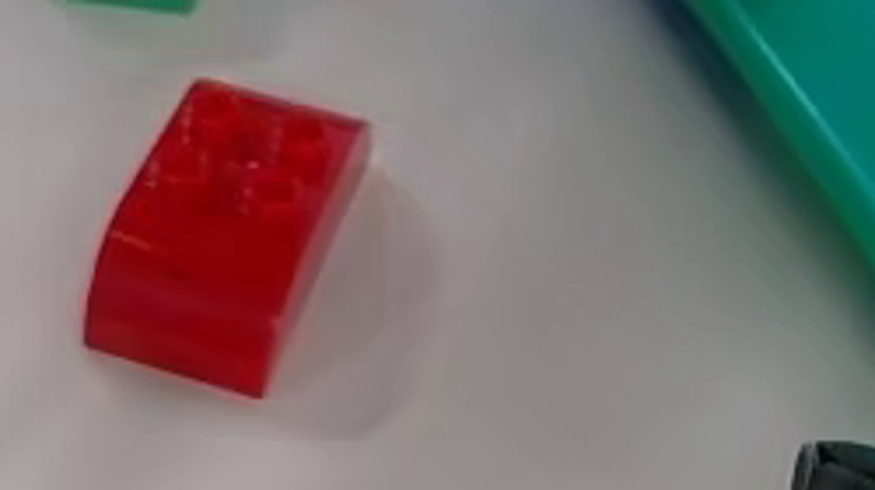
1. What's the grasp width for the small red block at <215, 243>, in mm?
32
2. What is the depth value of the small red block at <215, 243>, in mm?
212
